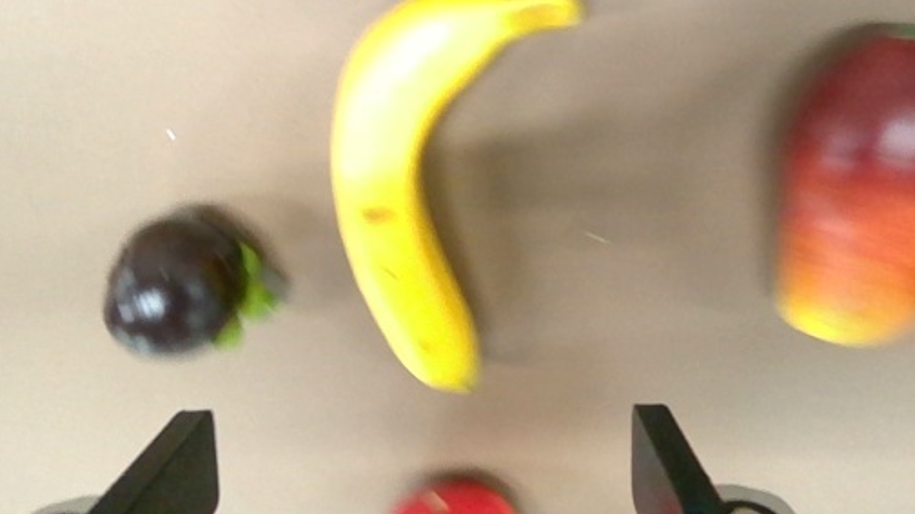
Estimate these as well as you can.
To avoid crossing, the arm entering from the image's right edge should take which object, the dark purple fruit located at (178,280) or the banana?
(A) the banana
(B) the dark purple fruit
(A) the banana
Would the dark purple fruit located at (178,280) be in the half of this photo touching the neighbouring image if the neighbour went on the right?
(A) no
(B) yes
(A) no
Which is safer from a crop that removes the bottom part of the photo, the banana or the dark purple fruit located at (178,280)?
(A) the dark purple fruit
(B) the banana
(B) the banana
